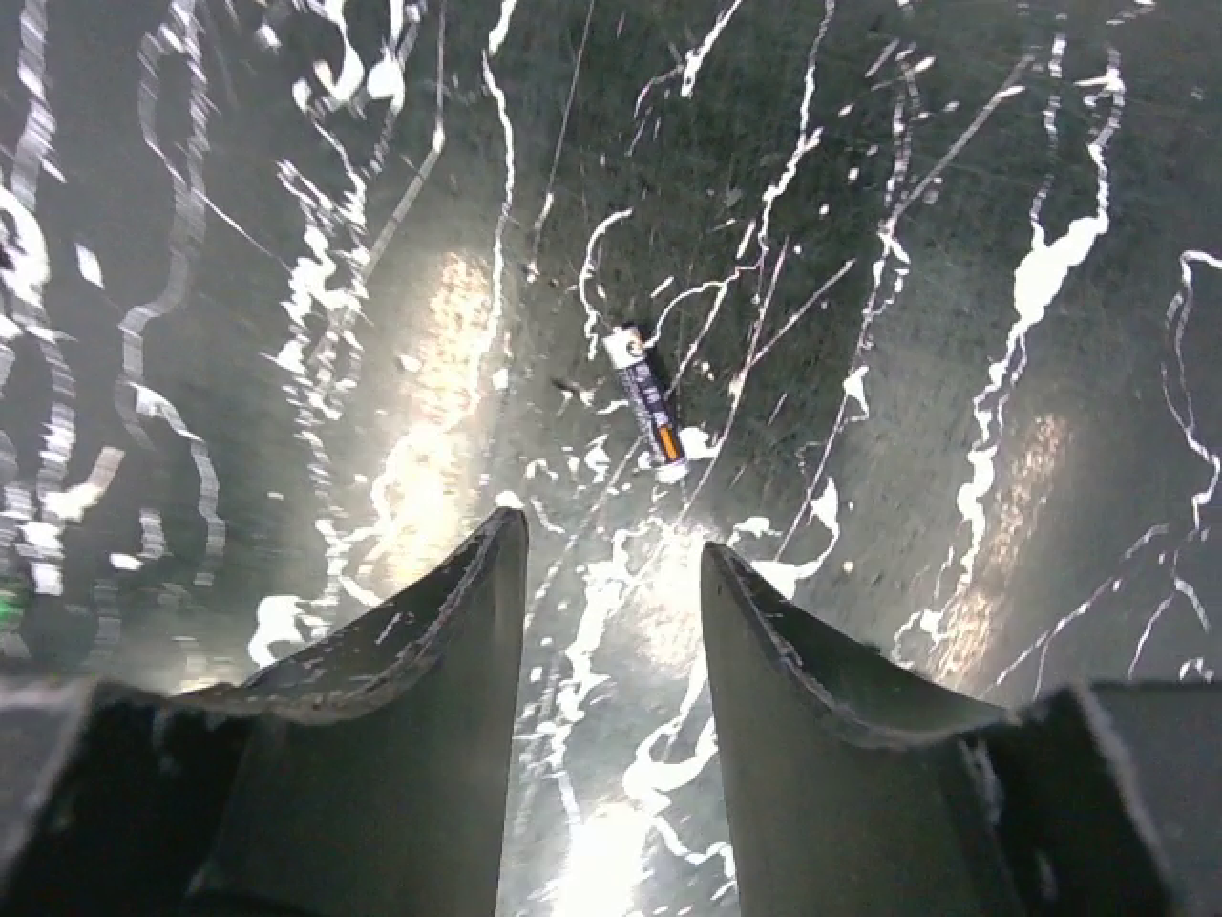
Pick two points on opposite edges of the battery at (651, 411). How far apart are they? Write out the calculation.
Physical size ≈ 4.4 cm
Edges: (617, 328), (679, 478)
Apparent size = √((679 - 617)² + (478 - 328)²) = 162 px
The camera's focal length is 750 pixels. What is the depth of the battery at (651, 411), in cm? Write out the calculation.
Depth = focal length × physical size / apparent size = 750 × 4.4 / 162 = 20.4 cm
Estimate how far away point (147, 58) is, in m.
0.201
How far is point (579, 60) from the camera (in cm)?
18.5
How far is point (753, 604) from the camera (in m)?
0.105
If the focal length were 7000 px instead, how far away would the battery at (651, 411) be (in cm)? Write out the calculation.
Depth = focal length × physical size / apparent size = 7000 × 4.4 / 162 = 190.1 cm
